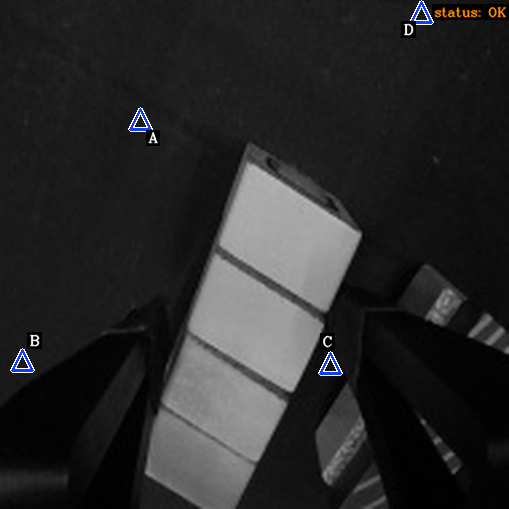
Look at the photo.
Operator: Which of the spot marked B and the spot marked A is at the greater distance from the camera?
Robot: The spot marked B is the farther one.
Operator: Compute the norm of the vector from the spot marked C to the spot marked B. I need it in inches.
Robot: It comes to 5.3 inches.
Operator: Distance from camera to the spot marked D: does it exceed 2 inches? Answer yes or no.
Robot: yes
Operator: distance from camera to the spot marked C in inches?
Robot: I'd say 7.0 inches.
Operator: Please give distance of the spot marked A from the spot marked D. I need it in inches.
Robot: Close to 4.0 inches.
